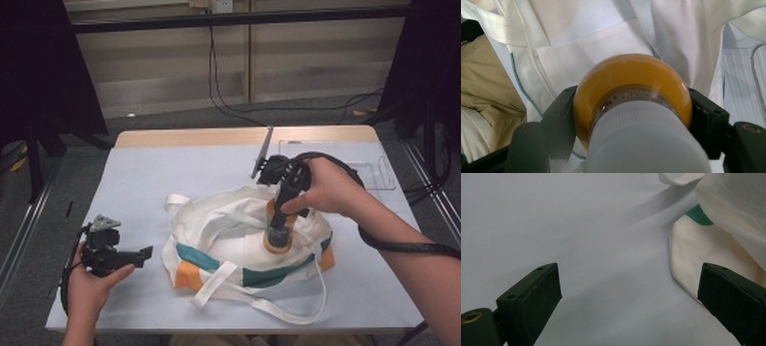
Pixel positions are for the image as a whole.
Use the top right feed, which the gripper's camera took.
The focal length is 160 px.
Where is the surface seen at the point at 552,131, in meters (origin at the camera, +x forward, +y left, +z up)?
(0.071, 0.028, -0.020)

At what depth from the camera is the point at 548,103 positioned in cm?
16.8

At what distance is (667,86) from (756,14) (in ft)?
0.544

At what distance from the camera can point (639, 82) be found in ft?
0.249

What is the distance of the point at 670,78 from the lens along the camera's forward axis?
7.9 cm

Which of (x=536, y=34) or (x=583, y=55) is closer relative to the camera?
(x=536, y=34)

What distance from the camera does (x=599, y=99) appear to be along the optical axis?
0.076 metres

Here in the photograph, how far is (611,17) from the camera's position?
0.691 ft

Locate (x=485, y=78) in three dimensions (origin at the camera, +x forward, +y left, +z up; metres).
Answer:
(0.331, 0.274, 0.017)

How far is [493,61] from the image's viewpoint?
331mm

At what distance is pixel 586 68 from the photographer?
22.3 cm

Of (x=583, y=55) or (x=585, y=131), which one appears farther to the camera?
(x=583, y=55)

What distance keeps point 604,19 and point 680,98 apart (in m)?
0.171

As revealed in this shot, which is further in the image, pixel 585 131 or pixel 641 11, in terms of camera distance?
pixel 641 11

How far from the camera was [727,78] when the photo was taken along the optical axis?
0.697 feet

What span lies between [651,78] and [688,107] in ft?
0.081

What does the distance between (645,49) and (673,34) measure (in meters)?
0.068

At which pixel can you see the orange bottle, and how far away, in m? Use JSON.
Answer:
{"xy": [633, 83], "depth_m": 0.076}
